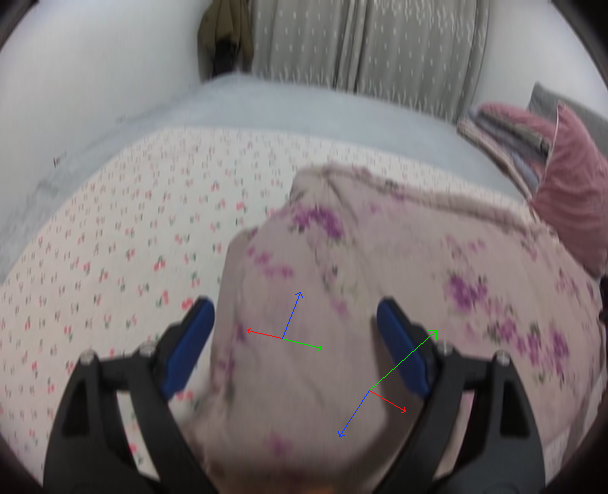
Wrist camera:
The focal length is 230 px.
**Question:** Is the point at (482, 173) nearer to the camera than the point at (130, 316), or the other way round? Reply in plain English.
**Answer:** the point at (130, 316)

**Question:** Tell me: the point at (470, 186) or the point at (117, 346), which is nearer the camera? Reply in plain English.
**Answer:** The nearer one is the point at (117, 346).

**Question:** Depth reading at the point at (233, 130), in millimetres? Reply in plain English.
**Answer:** The depth is 472 millimeters.

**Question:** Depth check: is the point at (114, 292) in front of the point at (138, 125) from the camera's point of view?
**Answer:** yes

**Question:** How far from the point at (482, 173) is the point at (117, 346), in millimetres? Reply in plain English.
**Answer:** About 893 millimeters.

